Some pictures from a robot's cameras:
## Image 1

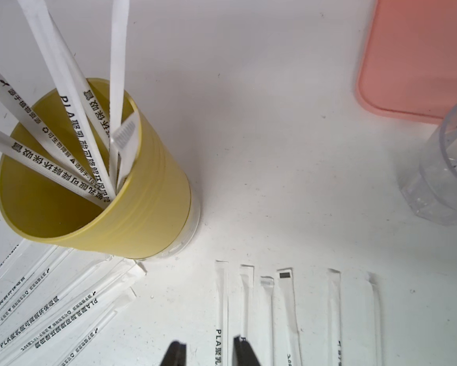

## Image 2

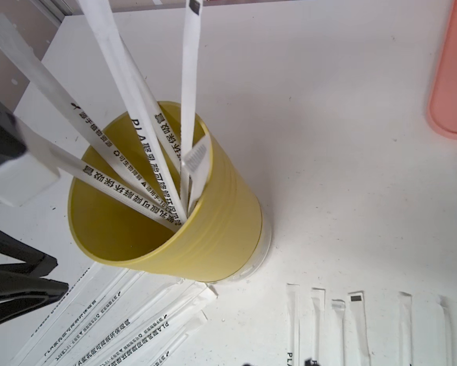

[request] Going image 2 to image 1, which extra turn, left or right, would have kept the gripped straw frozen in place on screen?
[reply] Left
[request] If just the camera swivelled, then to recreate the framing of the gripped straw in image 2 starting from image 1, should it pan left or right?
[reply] Left
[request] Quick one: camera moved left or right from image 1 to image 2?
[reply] Left
